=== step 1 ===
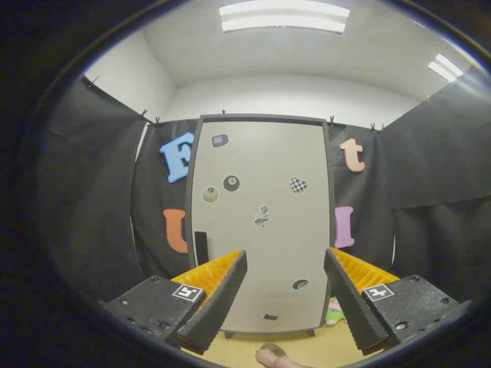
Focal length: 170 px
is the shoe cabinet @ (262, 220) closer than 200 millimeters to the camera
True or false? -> false
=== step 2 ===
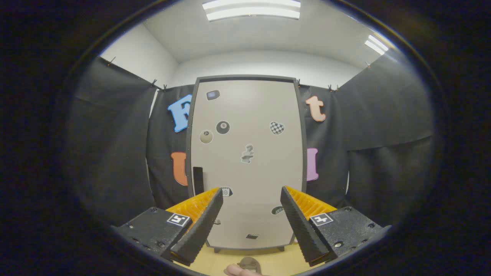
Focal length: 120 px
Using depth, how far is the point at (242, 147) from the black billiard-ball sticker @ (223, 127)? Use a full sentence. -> The distance separating the point at (242, 147) and the black billiard-ball sticker @ (223, 127) is roughly 92 millimeters.
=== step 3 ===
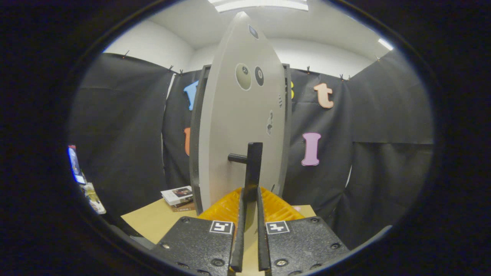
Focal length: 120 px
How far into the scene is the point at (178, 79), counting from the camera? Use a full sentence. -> The camera sees the point at (178, 79) at a depth of 986 millimeters.
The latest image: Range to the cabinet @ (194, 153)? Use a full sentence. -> In camera coordinates, the cabinet @ (194, 153) has a depth of 473 millimeters.
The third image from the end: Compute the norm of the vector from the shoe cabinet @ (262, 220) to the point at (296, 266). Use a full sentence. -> Going straight from the shoe cabinet @ (262, 220) to the point at (296, 266) covers 170 millimeters.
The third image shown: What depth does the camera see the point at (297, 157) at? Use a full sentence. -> The distance from the camera to the point at (297, 157) is 982 millimeters.
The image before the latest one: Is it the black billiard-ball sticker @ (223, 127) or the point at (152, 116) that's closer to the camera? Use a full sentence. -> Checking the black billiard-ball sticker @ (223, 127) against the point at (152, 116), the one with less depth is the black billiard-ball sticker @ (223, 127).
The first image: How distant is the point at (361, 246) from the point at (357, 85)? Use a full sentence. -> The Euclidean distance from the point at (357, 85) to the point at (361, 246) measures 1966 millimeters.
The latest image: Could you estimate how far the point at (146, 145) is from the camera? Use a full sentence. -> The camera sees the point at (146, 145) at a depth of 816 millimeters.
